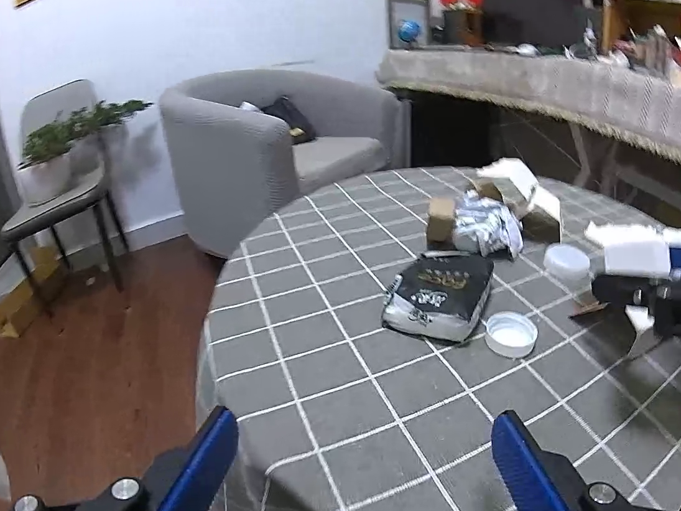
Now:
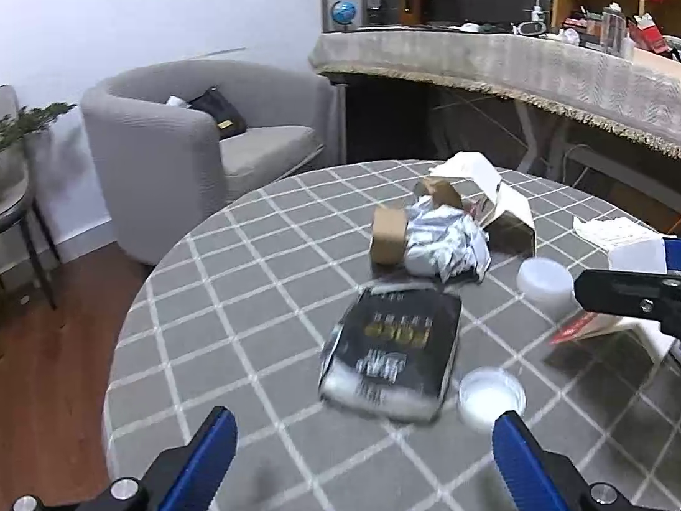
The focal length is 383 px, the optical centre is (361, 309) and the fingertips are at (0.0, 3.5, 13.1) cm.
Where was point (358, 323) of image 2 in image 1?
[413, 274]
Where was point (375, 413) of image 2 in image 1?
[422, 333]
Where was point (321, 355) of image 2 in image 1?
[384, 295]
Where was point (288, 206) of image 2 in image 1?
[360, 198]
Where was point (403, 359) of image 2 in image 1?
[445, 295]
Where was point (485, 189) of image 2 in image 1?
[521, 188]
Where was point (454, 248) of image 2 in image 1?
[492, 229]
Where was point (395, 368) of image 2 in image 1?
[439, 299]
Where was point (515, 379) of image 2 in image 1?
[532, 324]
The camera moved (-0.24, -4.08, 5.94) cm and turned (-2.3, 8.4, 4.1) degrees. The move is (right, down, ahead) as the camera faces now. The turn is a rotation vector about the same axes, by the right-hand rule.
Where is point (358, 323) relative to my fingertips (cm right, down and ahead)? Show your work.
Same point in image 1: (413, 274)
Lens distortion: small
Without the rotation = (413, 274) rotated by (2.3, -8.4, -4.1) degrees = (354, 257)
Shift in y = 257 − 323 = -66 px
Pixels from centre = 257 − 309 = -52 px
Depth = (focal length × move down − pixels from centre × move ahead) ÷ shift = (383 × (-4.08) − (-52) × 5.94) ÷ (-66) = (-1562.64 − (-308.88)) ÷ (-66) = -1253.76 ÷ (-66) = 19.0 cm
Right of the camera = (x − centre x) × depth ÷ focal length = (358 − 361) × 19.0 ÷ 383 = -0.1 cm
Down from the camera = (y − centre y) × depth ÷ focal length = (323 − 309) × 19.0 ÷ 383 = 0.7 cm
From the fingertips = (right, down, depth) − fingertips = (-0.1, 0.7, 19.0) − (0.0, 3.5, 13.1) = (-0.1, -2.8, 5.9) cm
Between the fingers? no
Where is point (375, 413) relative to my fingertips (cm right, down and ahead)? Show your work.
Same point in image 1: (422, 333)
Lens distortion: small
Without the rotation = (422, 333) rotated by (2.3, -8.4, -4.1) degrees = (366, 315)
Shift in y = 315 − 413 = -98 px
Pixels from centre = 315 − 309 = 6 px
Depth = (focal length × move down − pixels from centre × move ahead) ÷ shift = (383 × (-4.08) − 6 × 5.94) ÷ (-98) = (-1562.64 − 35.64) ÷ (-98) = -1598.28 ÷ (-98) = 16.3 cm
Right of the camera = (x − centre x) × depth ÷ focal length = (375 − 361) × 16.3 ÷ 383 = 0.6 cm
Down from the camera = (y − centre y) × depth ÷ focal length = (413 − 309) × 16.3 ÷ 383 = 4.4 cm
From the fingertips = (right, down, depth) − fingertips = (0.6, 4.4, 16.3) − (0.0, 3.5, 13.1) = (0.6, 0.9, 3.2) cm
Between the fingers? no
